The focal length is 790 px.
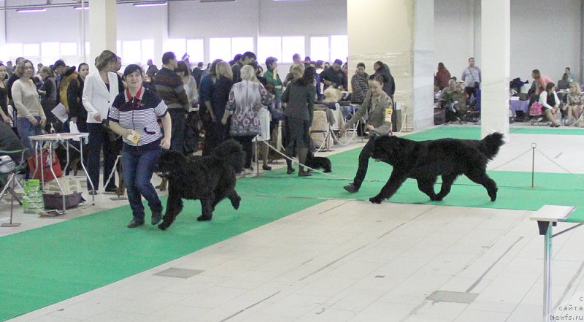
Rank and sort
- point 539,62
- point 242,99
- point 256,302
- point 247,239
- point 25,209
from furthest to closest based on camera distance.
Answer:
point 539,62
point 242,99
point 25,209
point 247,239
point 256,302

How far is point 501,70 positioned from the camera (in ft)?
49.2

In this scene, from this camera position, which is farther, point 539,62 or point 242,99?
point 539,62

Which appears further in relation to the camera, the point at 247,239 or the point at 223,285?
the point at 247,239

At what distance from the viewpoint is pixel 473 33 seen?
1067 inches

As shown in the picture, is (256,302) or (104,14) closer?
(256,302)

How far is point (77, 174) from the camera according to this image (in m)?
11.3

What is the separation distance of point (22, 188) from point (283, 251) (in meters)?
4.68

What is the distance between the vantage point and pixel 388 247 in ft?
21.5

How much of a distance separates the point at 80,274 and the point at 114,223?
1.99 meters

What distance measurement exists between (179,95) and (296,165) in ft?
10.2

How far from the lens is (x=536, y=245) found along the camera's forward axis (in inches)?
257

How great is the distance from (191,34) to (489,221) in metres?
25.3

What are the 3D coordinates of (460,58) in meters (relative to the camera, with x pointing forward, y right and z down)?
(27.22, 5.84, -3.53)

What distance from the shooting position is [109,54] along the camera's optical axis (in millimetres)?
8602

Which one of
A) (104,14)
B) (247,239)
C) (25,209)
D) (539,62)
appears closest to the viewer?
(247,239)

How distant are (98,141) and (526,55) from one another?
20.6 metres

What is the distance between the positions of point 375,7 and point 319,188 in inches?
378

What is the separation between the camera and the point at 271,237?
7039 millimetres

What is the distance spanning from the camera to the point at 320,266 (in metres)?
5.94

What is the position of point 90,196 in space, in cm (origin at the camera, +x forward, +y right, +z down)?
(927, -237, 41)

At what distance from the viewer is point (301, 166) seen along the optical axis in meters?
10.9

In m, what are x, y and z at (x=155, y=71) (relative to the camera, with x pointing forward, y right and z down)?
(15.95, -2.77, -1.80)
